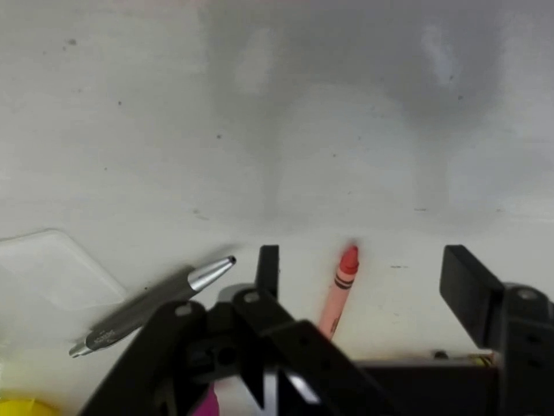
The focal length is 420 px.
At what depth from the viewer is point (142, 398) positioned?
85 millimetres

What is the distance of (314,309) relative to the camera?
8.56 inches

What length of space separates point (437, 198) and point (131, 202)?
0.375ft

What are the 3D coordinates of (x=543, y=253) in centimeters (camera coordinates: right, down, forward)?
(11.5, 2.0, 18.1)

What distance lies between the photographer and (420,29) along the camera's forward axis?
11.1 cm

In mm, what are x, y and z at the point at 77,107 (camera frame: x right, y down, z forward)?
(-61, -30, 130)

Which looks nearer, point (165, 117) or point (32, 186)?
point (165, 117)

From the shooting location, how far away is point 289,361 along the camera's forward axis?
88 mm

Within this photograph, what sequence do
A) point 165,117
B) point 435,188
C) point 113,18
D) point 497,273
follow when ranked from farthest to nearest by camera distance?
1. point 497,273
2. point 435,188
3. point 165,117
4. point 113,18

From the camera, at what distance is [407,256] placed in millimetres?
183

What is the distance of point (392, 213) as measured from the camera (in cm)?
16.3

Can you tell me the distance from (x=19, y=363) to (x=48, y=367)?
0.056 ft

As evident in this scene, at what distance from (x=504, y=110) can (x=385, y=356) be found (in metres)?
0.18

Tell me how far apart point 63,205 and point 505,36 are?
15.7 cm

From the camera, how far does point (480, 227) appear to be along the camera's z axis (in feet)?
0.55

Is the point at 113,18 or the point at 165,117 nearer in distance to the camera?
the point at 113,18

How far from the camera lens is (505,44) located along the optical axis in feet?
0.37

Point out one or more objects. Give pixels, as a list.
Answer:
- pen [141, 311]
